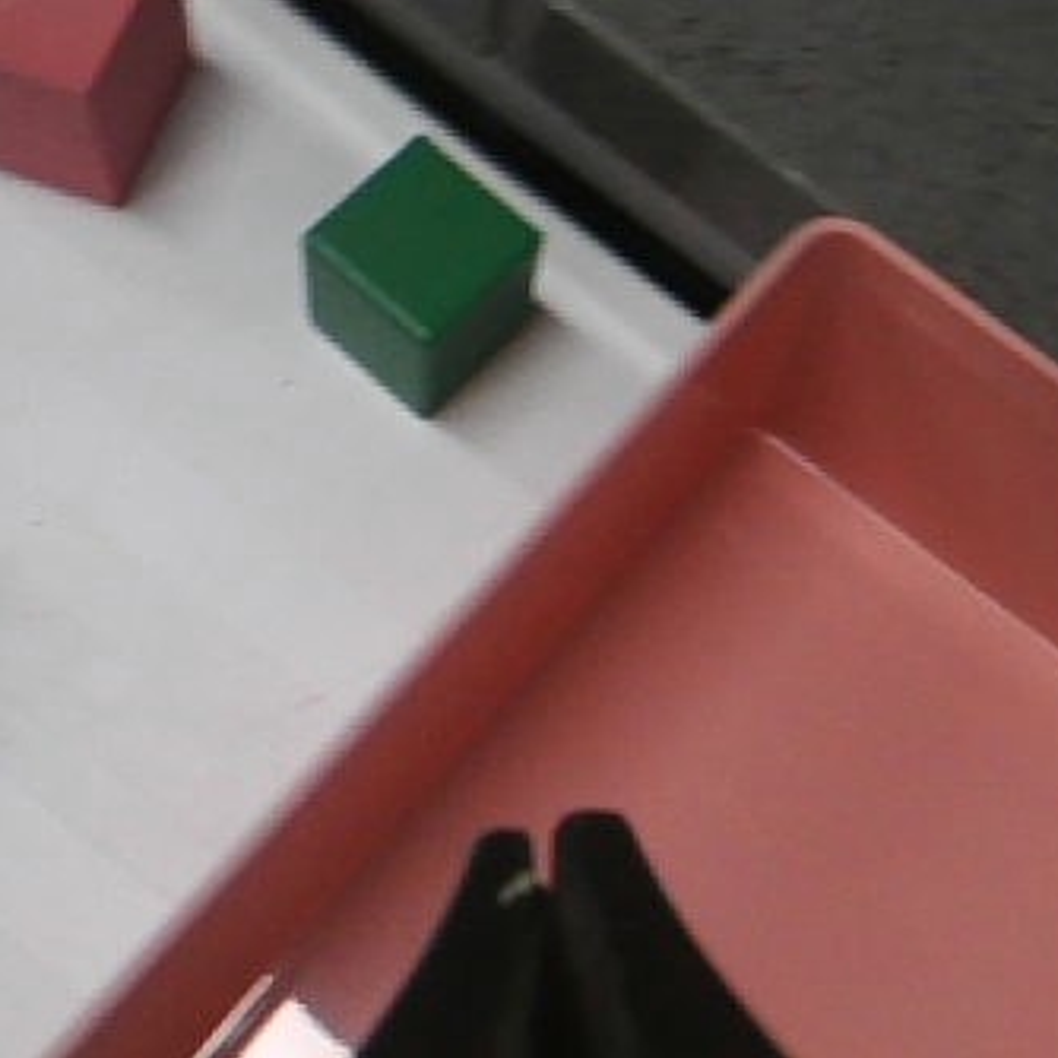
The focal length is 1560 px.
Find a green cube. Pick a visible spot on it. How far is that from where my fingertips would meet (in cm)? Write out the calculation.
Where the fingertips would meet: at (577, 945), depth ≈ 11.7 cm
Green cube: at (416, 261), depth ≈ 42.5 cm
Forward = object depth - fingertip depth = 42.5 - 11.7 = 30.8 cm
Right of the fingertips ≈ -3.6 cm
Down from the fingertips ≈ -10.2 cm
Total distance = √(forward² + right² + down²) = √(30.8² + (-3.6)² + (-10.2)²) = 32.6 cm
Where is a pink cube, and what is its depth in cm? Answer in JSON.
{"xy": [36, 30], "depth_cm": 42.4}
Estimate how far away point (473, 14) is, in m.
0.43
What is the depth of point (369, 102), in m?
0.50
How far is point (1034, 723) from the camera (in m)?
0.45
